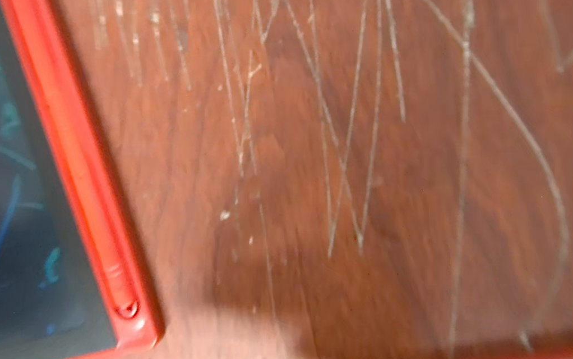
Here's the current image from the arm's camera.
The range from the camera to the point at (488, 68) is 0.090 m.
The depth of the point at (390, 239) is 0.097 m.
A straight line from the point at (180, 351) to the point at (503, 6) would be 0.114 m long.
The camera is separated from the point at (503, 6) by 0.089 m.
